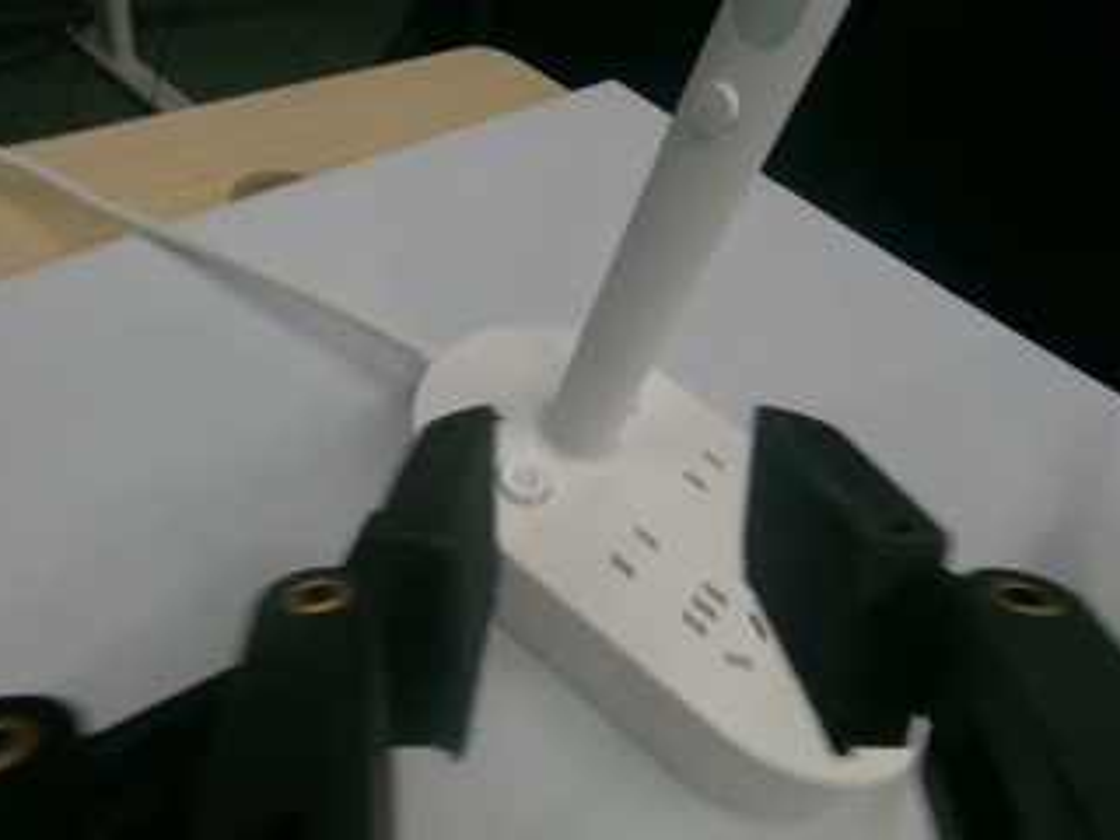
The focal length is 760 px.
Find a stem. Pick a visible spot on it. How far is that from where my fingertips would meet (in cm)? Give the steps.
Where the fingertips would meet: pixel (621, 470), depth ≈ 11.4 cm
Stem: pixel (656, 264), depth ≈ 18.0 cm
Forward = object depth − fingertip depth = 18.0 − 11.4 = 6.6 cm
Right of the fingertips ≈ 1.4 cm
Down from the fingertips ≈ -4.5 cm
Straight-line distance = √(forward² + right² + down²) = √(6.6² + 1.4² + (-4.5)²) = 8.1 cm
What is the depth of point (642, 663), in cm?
19.0
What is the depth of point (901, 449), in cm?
33.0
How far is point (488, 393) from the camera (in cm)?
23.6
